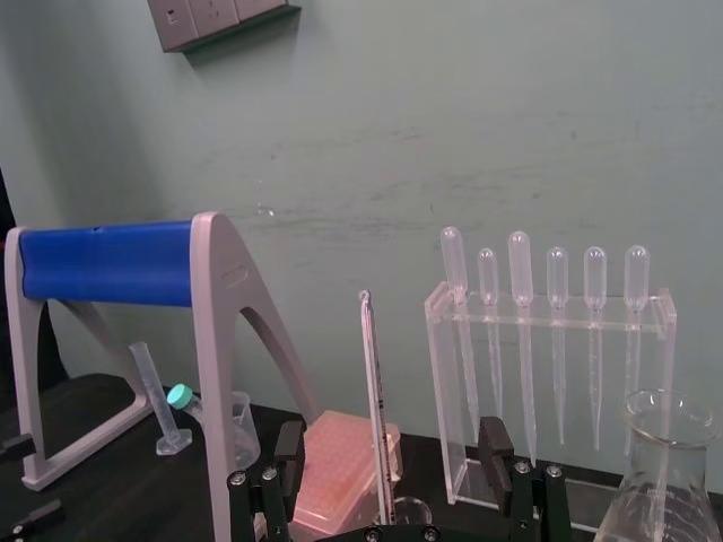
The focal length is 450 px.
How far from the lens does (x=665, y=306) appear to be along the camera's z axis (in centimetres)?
27.4

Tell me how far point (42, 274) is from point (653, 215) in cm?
68.2

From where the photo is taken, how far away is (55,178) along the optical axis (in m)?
1.06

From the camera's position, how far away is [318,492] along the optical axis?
0.35m

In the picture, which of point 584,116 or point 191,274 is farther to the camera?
point 584,116

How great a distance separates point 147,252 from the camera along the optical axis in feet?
1.21

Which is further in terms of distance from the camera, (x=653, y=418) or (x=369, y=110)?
(x=369, y=110)

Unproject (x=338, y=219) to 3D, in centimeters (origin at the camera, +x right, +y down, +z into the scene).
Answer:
(-4.5, -9.7, 73.6)

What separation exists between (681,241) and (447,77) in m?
0.35

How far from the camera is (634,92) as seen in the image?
1.623ft

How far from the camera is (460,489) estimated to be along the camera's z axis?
39.5 cm

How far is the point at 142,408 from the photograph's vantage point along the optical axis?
23.33 inches

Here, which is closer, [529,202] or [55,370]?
[529,202]

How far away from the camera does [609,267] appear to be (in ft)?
1.87

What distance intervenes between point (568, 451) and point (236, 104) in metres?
0.76

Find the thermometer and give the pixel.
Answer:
(373, 408)

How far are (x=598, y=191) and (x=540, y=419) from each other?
0.33 metres

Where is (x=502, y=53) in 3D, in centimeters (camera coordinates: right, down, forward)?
(16.7, -27.6, 54.1)
